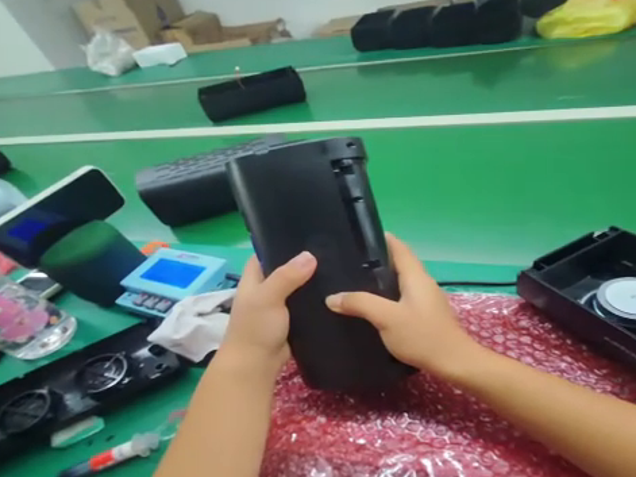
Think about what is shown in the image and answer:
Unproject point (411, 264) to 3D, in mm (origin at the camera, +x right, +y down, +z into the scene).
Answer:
(67, 26, 303)

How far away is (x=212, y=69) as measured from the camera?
5.139 feet

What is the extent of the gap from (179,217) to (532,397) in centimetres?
52.8

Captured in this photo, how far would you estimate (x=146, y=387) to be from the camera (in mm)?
385

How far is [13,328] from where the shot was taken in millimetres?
429

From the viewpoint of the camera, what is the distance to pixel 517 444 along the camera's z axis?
275mm

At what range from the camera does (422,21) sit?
1132 mm

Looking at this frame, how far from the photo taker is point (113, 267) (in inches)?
19.04

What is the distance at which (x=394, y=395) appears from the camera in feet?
1.071

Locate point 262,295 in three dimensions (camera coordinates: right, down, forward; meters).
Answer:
(-0.036, 0.050, 0.274)

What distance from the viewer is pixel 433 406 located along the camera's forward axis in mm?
311

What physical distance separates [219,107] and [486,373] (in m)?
0.929

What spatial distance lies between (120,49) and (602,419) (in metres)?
1.882

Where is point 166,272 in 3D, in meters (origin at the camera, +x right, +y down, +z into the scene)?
(-0.169, 0.053, 0.478)

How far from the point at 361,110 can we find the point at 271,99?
443mm

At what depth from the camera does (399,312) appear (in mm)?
253
